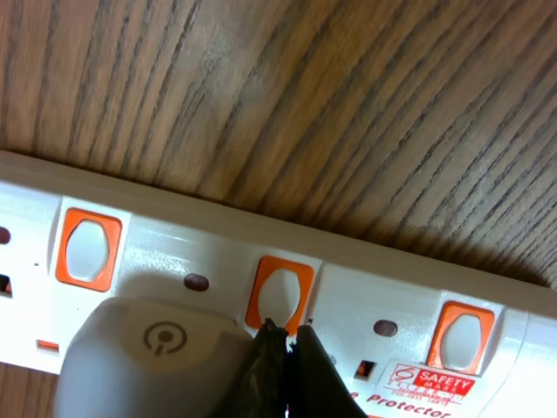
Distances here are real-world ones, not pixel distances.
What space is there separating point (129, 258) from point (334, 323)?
61 millimetres

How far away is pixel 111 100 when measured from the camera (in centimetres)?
11.1

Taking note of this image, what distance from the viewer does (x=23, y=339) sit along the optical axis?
12.1cm

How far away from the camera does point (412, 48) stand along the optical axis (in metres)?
0.10

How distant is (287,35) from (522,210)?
88 millimetres

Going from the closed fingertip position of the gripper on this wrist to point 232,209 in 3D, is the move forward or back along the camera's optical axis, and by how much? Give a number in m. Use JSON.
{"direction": "forward", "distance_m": 0.023}

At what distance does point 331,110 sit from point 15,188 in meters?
0.09

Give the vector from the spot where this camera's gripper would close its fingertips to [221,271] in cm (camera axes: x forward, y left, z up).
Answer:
(1.1, 2.0, 1.7)

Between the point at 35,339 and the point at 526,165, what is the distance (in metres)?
0.16

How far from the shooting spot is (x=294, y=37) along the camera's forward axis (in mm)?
98

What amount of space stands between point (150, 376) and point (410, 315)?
70 millimetres

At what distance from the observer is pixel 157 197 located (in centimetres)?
11.4

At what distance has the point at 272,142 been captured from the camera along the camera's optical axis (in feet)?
0.36

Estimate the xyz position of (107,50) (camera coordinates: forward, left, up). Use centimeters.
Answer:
(10.5, 4.7, 4.4)

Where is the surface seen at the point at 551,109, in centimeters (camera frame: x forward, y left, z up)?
(10.0, -7.5, 2.7)

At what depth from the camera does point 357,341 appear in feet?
0.36

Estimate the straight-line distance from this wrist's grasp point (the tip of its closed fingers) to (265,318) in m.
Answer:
0.02

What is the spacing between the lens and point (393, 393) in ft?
0.38

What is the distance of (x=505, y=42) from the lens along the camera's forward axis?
0.09 m

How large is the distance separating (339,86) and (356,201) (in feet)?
0.12

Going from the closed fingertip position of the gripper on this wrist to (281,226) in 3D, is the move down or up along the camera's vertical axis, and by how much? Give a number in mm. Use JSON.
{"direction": "up", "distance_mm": 29}

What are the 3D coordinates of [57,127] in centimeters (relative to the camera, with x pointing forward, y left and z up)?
(11.5, 6.7, 2.5)
